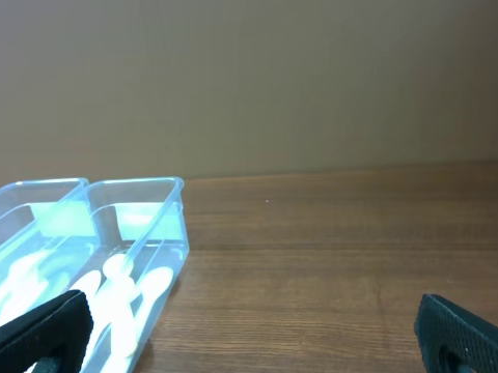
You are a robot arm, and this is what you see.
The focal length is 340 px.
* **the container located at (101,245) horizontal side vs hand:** Left.
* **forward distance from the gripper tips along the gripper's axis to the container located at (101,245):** 32.1 cm.
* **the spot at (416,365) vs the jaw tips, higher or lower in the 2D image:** Lower.
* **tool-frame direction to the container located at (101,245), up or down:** Down.
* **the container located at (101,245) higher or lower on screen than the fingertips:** Higher.
